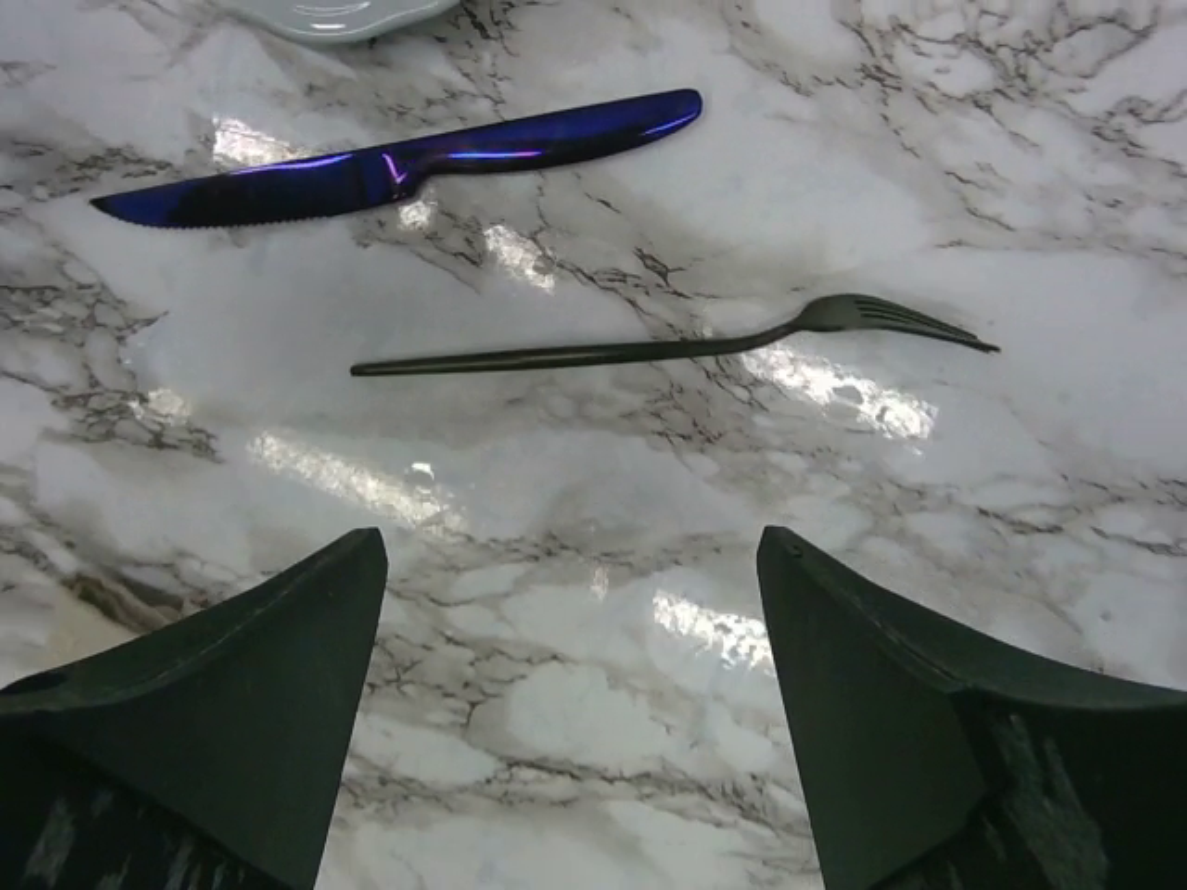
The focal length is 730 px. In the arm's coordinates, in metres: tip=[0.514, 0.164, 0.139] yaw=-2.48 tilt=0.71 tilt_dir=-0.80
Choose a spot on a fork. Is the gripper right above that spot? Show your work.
Fork: at (842, 310)
Where the gripper would land: (609, 450)
Offset right in the image: about 0.079 m
Offset up in the image: about 0.048 m
Image right, in the arm's axes = (cos(yaw), sin(yaw)) = (cos(-2.48), sin(-2.48)) = (-0.789, -0.614)
Image up, in the arm's axes = (-sin(yaw), cos(yaw)) = (0.614, -0.789)
Move = offset right * image right + offset up * image up = 0.079 * (-0.789, -0.614) + 0.048 * (0.614, -0.789) = (-0.033, -0.086) m
Target = tip + move = (0.514, 0.164) + (-0.033, -0.086) = (0.481, 0.078) m
Length of the move = sqrt((-0.033)^2 + (-0.086)^2) = 0.092 m
Lined up (within 0.02 m)? 0.092 >= 0.02, so no
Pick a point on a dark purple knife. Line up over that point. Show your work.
Dark purple knife: at (381, 175)
Where the gripper would land: (609, 450)
Offset right in the image: about -0.077 m
Offset up in the image: about 0.096 m
Image right, in the arm's axes = (cos(yaw), sin(yaw)) = (cos(-2.48), sin(-2.48)) = (-0.789, -0.614)
Image up, in the arm's axes = (-sin(yaw), cos(yaw)) = (0.614, -0.789)
Move = offset right * image right + offset up * image up = -0.077 * (-0.789, -0.614) + 0.096 * (0.614, -0.789) = (0.120, -0.028) m
Target = tip + move = (0.514, 0.164) + (0.120, -0.028) = (0.634, 0.136) m
Length of the move = sqrt(0.120^2 + (-0.028)^2) = 0.123 m
Already lined up (within 0.02 m)? 0.123 >= 0.02, so no
